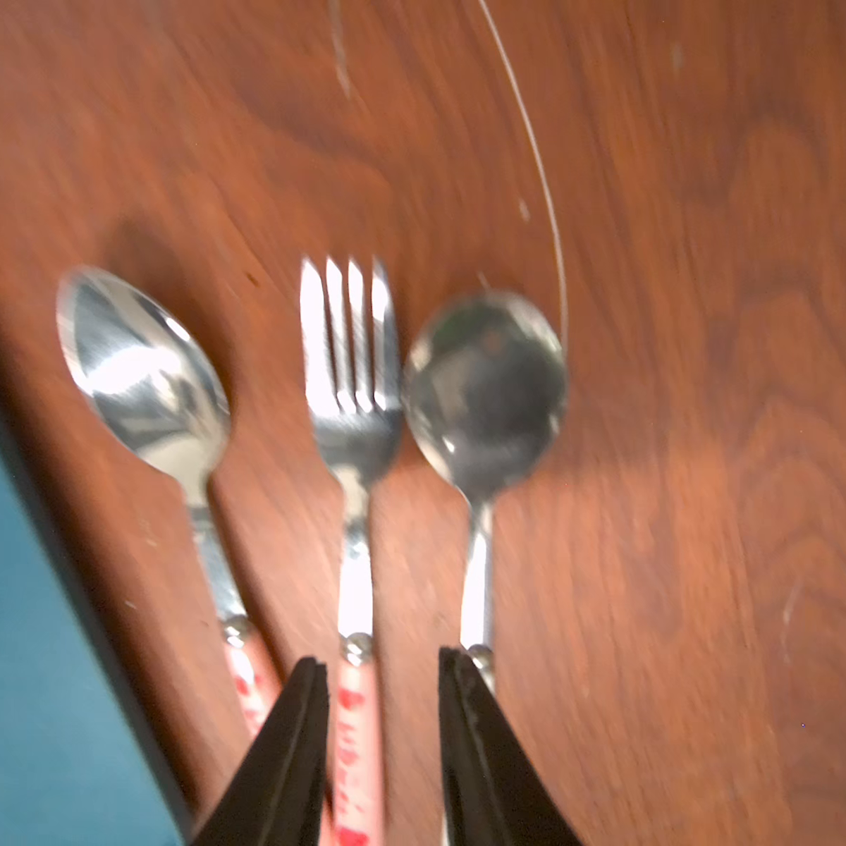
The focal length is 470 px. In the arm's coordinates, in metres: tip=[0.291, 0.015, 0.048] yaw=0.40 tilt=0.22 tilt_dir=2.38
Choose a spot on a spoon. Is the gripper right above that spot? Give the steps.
Spoon: pixel (488, 380)
Going straight down, the gripper lands at: (407, 576)
Error right in the picture ≈ 0.017 m
Error up in the picture ≈ 0.055 m
Picture right, in the arm's axes = (cos(yaw), sin(yaw)) = (cos(0.40), sin(0.40)) = (0.921, 0.389)
Picture up, in the arm's axes = (-sin(yaw), cos(yaw)) = (-0.389, 0.921)
Move = error right · picture right + error up · picture up = 0.017 · (0.921, 0.389) + 0.055 · (-0.389, 0.921) = (-0.006, 0.057) m
Target = tip + move = (0.291, 0.015) + (-0.006, 0.057) = (0.285, 0.072) m
Length of the move = √((-0.006)² + 0.057²) = 0.057 m
Lined up (within 0.02 m)? 0.057 ≥ 0.02, so no
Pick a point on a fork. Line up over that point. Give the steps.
Fork: pixel (351, 395)
Going straight down, the gripper lands at: (407, 576)
Error right in the picture ≈ -0.014 m
Error up in the picture ≈ 0.048 m
Picture right, in the arm's axes = (cos(yaw), sin(yaw)) = (cos(0.40), sin(0.40)) = (0.921, 0.389)
Picture up, in the arm's axes = (-sin(yaw), cos(yaw)) = (-0.389, 0.921)
Move = error right · picture right + error up · picture up = -0.014 · (0.921, 0.389) + 0.048 · (-0.389, 0.921) = (-0.032, 0.039) m
Target = tip + move = (0.291, 0.015) + (-0.032, 0.039) = (0.259, 0.054) m
Length of the move = √((-0.032)² + 0.039²) = 0.050 m
Lined up before moving (within 0.02 m)? 0.050 ≥ 0.02, so no
